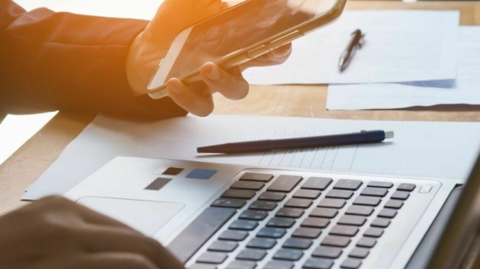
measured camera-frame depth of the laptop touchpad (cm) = 77.5
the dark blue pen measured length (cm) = 13.2
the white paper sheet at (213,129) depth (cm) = 92.9
